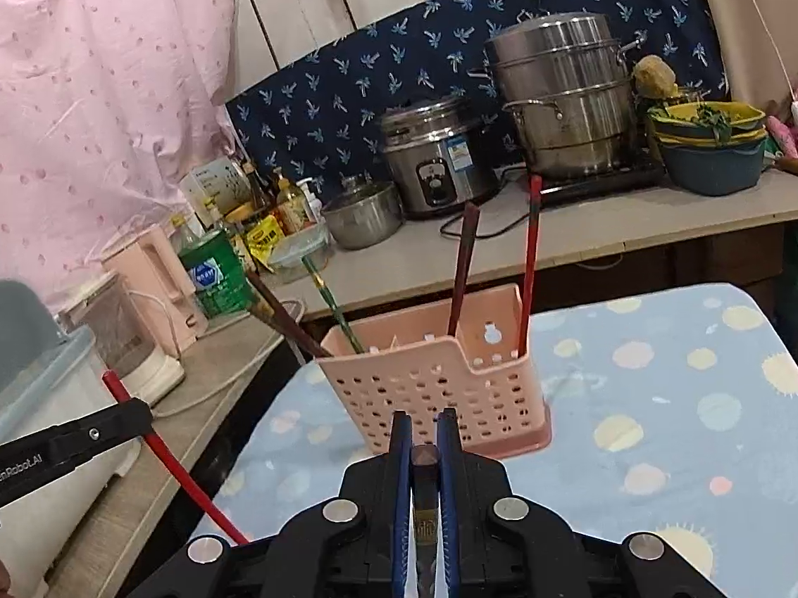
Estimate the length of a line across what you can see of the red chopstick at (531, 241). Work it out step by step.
Actual size ~ 15.2 cm
Edge pixels: (523, 355), (536, 174)
Size in the image = sqrt((536 - 523)**2 + (355 - 174)**2) = 181 px
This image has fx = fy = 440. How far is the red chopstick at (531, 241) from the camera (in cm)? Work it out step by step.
Depth = focal length * actual size / size in the image = 440 * 15.2 / 181 = 37.0 cm
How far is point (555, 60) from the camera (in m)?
0.666
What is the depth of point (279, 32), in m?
1.112
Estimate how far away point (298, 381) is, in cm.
65.8
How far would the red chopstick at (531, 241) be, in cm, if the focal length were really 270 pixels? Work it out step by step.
Depth = focal length * actual size / size in the image = 270 * 15.2 / 181 = 22.7 cm
